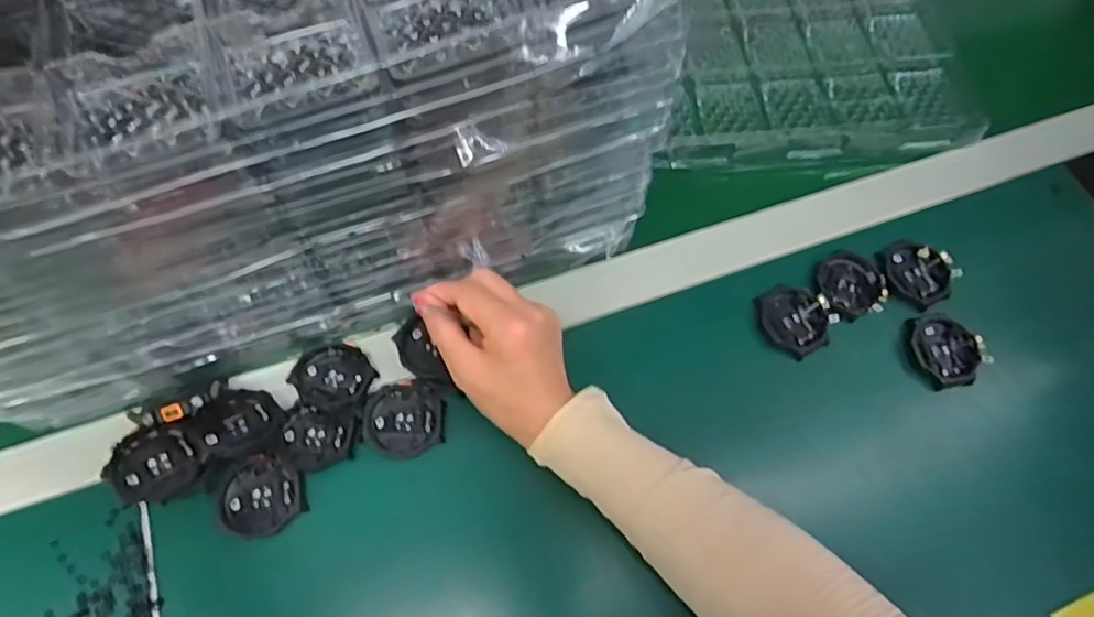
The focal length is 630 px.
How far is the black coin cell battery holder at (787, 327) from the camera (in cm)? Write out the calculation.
Opposite edges: (757, 322), (830, 322)
Physical size ~ 5.3 cm
Apparent size = 830 - 757 = 73 px
Distance from the camera = focal length * physical size / apparent size = 630 * 5.3 / 73 = 45.7 cm
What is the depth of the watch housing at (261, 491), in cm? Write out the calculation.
Opposite edges: (215, 502), (307, 502)
Physical size ~ 5.7 cm
Apparent size = 307 - 215 = 92 px
Distance from the camera = focal length * physical size / apparent size = 630 * 5.7 / 92 = 39.0 cm
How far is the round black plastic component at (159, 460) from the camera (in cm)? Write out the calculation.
Opposite edges: (104, 467), (204, 467)
Physical size ~ 6.1 cm
Apparent size = 204 - 104 = 100 px
Distance from the camera = focal length * physical size / apparent size = 630 * 6.1 / 100 = 38.4 cm
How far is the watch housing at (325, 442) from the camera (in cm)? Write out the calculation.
Opposite edges: (282, 434), (357, 434)
Physical size ~ 4.8 cm
Apparent size = 357 - 282 = 75 px
Distance from the camera = focal length * physical size / apparent size = 630 * 4.8 / 75 = 40.3 cm
